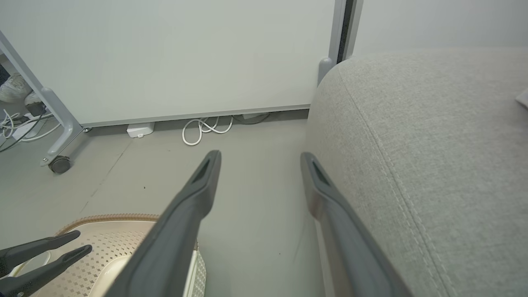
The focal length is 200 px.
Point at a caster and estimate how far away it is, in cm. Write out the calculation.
Pixel: (59, 165)
Opposite edges: (53, 171), (68, 157)
Size in pixels = √((68 - 53)² + (171 - 157)²) = 21 px
True size ≈ 6.6 cm
Distance = focal length · true size / size in pixels = 200 · 6.6 / 21 = 62.9 cm
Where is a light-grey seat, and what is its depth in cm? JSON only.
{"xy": [417, 131], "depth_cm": 19.1}
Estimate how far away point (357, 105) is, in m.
0.260
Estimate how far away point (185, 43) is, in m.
0.578
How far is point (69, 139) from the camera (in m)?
0.729
